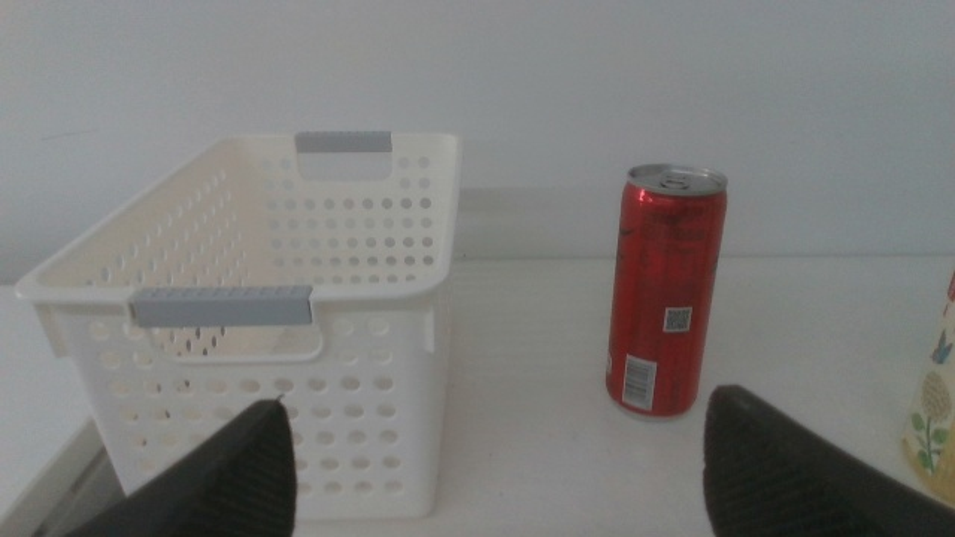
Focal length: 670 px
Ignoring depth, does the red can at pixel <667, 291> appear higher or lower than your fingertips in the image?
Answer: The red can at pixel <667, 291> is higher in the image.
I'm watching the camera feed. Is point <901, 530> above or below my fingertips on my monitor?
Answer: Point <901, 530> appears below the fingertips in the photo.
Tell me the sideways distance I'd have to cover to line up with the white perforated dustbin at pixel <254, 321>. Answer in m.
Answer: Close to 0.093 m to the left.
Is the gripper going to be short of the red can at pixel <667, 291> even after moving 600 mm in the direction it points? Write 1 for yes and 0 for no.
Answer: 0
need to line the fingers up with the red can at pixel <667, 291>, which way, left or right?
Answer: That's right.
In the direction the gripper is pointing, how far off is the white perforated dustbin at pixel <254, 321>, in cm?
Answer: 14.3 cm forward.
